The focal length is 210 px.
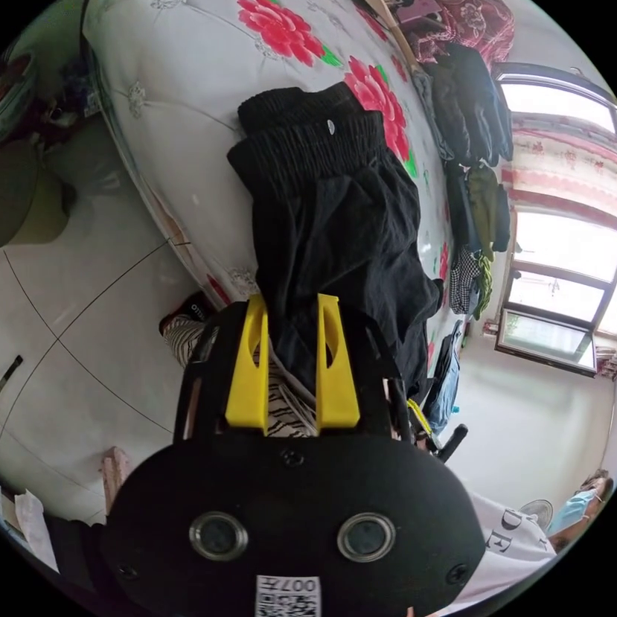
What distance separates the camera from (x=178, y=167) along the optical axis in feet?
0.411

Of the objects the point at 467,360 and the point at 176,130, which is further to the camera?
the point at 467,360

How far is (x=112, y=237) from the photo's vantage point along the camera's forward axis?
0.611m

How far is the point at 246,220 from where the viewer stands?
15.7 centimetres

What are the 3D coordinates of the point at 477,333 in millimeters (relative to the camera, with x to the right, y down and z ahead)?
(2285, 374, 2302)

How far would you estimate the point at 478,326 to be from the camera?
87.96 inches

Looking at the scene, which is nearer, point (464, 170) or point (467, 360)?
point (464, 170)

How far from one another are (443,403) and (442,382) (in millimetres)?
166

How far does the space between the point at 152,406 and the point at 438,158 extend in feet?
5.517

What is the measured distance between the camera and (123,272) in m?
0.682

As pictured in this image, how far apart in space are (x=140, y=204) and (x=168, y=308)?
0.506 m

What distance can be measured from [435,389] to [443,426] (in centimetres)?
28.5

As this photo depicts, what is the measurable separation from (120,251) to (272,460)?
1040 millimetres

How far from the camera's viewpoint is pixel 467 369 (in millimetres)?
2246

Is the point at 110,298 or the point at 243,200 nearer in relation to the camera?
the point at 243,200

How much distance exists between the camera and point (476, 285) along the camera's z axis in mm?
747

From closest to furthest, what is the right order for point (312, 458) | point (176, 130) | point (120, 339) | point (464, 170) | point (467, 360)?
point (312, 458), point (176, 130), point (464, 170), point (120, 339), point (467, 360)

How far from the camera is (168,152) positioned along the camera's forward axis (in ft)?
0.382

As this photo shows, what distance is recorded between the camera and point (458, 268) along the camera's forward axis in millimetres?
789

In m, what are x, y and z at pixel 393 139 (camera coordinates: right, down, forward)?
(0.163, -0.306, 0.291)

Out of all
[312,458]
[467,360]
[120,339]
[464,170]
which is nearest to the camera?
[312,458]

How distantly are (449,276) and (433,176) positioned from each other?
49.1 centimetres

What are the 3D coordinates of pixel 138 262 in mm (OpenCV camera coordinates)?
(-749, -194, 721)
